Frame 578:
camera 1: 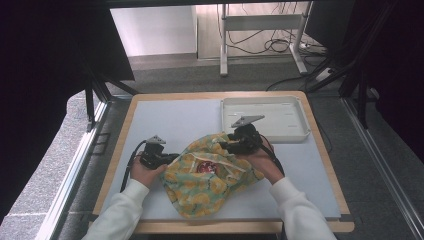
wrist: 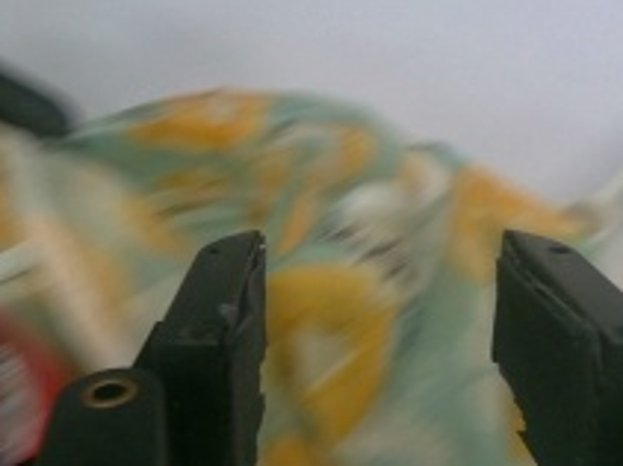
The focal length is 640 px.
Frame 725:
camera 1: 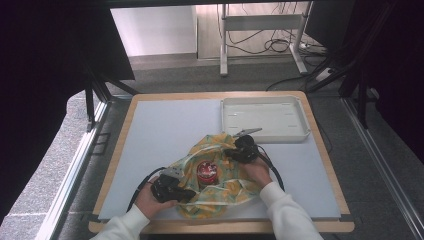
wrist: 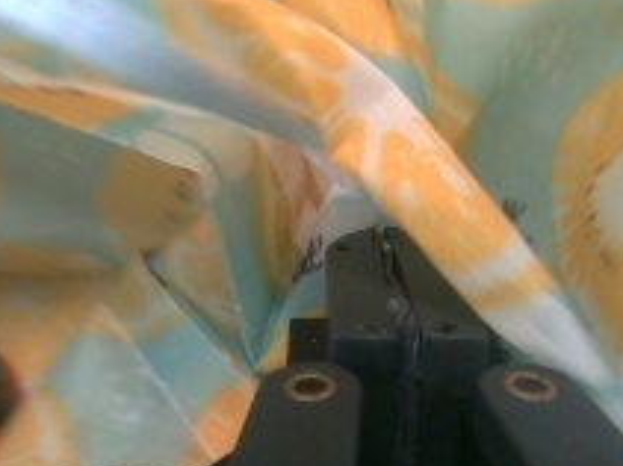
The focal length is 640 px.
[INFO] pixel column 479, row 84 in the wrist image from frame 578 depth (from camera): 27.3 cm
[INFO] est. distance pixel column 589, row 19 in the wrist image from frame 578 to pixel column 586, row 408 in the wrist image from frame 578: 26.1 cm
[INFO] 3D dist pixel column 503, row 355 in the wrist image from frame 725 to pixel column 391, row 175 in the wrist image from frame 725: 2.8 cm
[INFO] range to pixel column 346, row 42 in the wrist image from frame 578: 29.5 cm
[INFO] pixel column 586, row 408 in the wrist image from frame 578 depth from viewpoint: 7.3 cm
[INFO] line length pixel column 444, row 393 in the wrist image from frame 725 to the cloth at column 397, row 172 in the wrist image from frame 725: 3.0 cm
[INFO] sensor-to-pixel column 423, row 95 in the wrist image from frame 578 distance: 27.3 cm
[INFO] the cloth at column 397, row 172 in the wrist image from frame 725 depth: 8.7 cm
